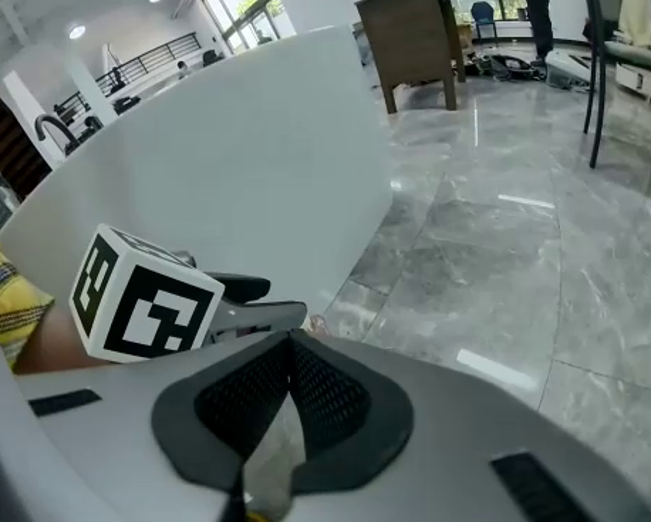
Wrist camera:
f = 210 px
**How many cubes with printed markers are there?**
One

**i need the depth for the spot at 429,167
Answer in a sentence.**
It's roughly 31 in from the lens.

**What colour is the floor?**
Grey

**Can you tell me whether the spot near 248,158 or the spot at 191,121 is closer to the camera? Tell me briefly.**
The spot at 191,121, it seems.

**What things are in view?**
Gripper, marker cube, white curved panel, tiled floor, wooden furniture, chairs, railing, faucet, windows

